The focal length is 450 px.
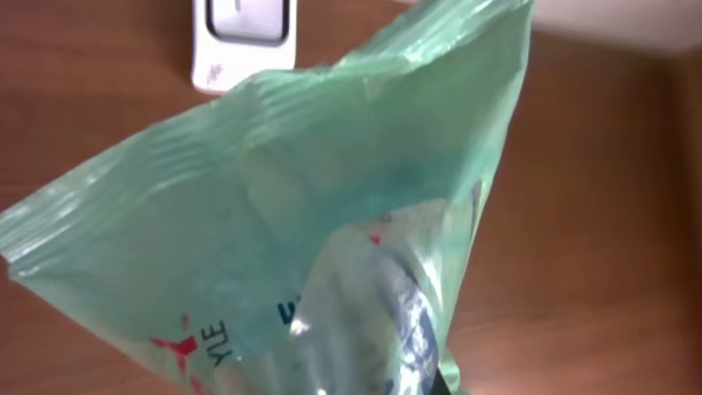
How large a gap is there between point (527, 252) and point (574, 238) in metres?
0.097

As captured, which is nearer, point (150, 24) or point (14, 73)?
point (14, 73)

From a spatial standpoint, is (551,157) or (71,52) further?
(551,157)

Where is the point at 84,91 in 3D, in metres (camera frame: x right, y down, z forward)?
(-0.234, -0.093, 0.406)

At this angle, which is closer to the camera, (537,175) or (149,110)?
(149,110)

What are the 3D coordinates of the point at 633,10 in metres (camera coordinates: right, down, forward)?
(0.407, -0.270, 0.632)

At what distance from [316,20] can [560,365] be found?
1.761 ft

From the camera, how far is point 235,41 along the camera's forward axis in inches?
15.86

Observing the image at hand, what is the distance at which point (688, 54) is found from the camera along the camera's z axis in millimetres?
796

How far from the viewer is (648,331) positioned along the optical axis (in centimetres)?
67.2

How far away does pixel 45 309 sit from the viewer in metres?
0.372

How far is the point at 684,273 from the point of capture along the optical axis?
0.732m

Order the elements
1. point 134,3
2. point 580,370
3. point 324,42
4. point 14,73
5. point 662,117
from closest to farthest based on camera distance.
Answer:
point 14,73, point 134,3, point 324,42, point 580,370, point 662,117

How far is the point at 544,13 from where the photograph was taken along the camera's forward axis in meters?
0.628

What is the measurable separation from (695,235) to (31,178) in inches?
37.58

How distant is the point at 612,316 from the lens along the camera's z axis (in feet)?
2.107

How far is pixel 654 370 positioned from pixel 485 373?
335 millimetres

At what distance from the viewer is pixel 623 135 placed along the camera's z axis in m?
0.711

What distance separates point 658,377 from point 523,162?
0.411 meters

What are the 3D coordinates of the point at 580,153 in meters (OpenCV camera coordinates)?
(0.344, -0.066, 0.660)

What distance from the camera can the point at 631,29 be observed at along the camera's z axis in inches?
27.44

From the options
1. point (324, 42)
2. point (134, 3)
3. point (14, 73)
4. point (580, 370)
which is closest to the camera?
point (14, 73)

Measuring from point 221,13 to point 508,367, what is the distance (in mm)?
507
